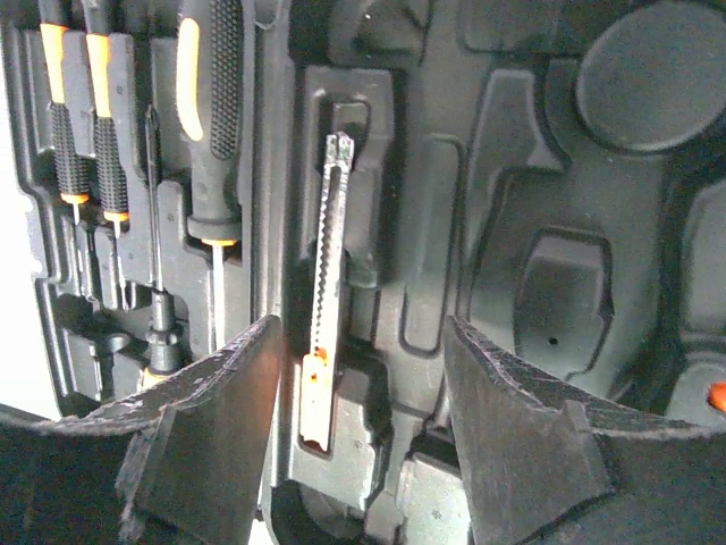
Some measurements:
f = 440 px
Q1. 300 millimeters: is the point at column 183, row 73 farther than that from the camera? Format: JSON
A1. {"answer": false}

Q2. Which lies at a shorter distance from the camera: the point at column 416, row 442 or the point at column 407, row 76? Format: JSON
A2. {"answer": "point at column 407, row 76"}

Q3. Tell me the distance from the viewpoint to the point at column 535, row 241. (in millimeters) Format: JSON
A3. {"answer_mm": 133}

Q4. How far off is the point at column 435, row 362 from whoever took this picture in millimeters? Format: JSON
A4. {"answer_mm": 165}

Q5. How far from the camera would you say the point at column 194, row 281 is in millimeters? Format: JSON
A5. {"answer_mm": 194}

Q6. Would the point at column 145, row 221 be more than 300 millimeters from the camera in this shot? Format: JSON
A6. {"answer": false}

